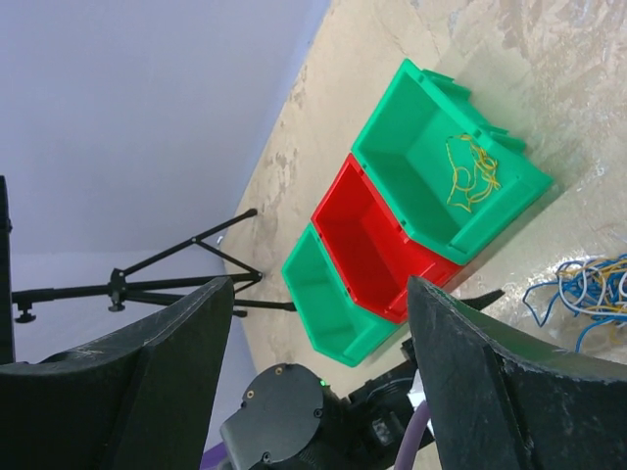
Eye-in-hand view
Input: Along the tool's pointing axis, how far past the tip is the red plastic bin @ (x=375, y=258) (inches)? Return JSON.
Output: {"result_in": 9.3}
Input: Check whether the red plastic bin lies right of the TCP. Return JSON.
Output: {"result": true}
